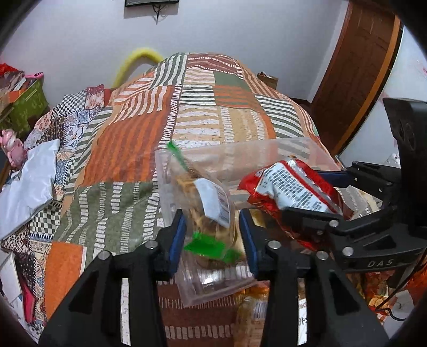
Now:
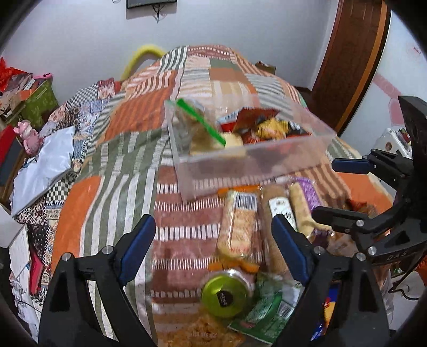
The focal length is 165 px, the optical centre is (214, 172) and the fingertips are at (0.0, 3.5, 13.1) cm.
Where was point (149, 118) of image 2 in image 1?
[135, 163]
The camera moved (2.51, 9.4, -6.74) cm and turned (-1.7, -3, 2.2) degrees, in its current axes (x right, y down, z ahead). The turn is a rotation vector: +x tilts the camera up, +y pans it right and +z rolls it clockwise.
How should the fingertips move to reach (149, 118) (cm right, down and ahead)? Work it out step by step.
Match in image 1: (135, 163)
Lens distortion: too large to triangulate
Depth by eye ≈ 30.4 cm
Right of the camera ≈ -13.3 cm
Down from the camera ≈ -11.0 cm
From the fingertips = (right, down, depth) - fingertips = (-13.3, -11.0, 30.4) - (0.0, 3.5, 13.1) = (-13.3, -14.5, 17.3) cm
Would closing now pinch that exact spot? no
